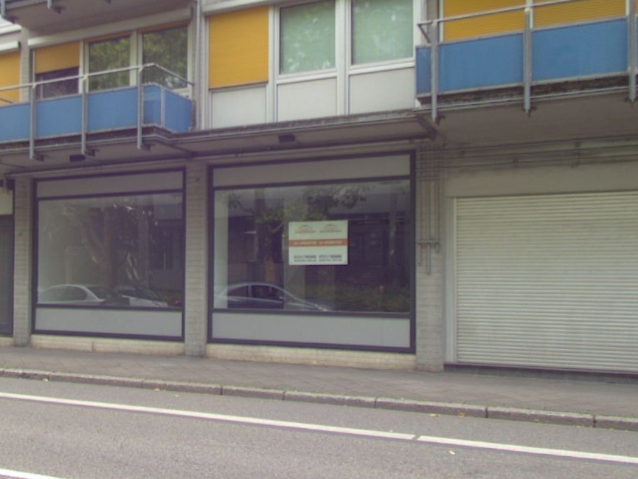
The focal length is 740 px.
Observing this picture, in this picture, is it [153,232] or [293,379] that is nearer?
[293,379]

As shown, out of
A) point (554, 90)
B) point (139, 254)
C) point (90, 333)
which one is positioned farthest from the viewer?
point (139, 254)

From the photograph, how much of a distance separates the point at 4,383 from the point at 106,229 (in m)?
6.50

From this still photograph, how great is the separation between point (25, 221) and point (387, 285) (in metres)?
14.5

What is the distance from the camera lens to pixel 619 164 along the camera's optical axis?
11.1 m

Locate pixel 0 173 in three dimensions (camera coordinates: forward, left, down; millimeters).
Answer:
(14327, 6548, -1344)

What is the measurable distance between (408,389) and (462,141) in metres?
3.74

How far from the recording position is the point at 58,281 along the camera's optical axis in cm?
1488

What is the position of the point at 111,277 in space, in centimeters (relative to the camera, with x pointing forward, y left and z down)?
(1678, 488, 88)

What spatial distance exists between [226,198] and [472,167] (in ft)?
14.4

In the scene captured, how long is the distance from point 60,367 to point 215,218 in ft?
12.2

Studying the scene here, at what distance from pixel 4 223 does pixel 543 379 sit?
33.8ft

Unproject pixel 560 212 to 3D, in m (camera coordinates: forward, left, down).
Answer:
(11.31, -3.32, -0.37)

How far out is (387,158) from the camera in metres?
12.1

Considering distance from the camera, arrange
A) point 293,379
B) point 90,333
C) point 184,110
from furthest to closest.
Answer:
point 90,333
point 184,110
point 293,379

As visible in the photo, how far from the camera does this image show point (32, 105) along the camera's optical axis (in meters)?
12.4

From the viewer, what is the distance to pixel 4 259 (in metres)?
14.3

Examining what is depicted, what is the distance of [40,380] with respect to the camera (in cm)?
1106

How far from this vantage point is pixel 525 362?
37.0ft

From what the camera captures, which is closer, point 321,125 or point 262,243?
point 321,125

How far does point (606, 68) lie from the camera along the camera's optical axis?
983 centimetres

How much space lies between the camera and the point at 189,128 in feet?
42.2
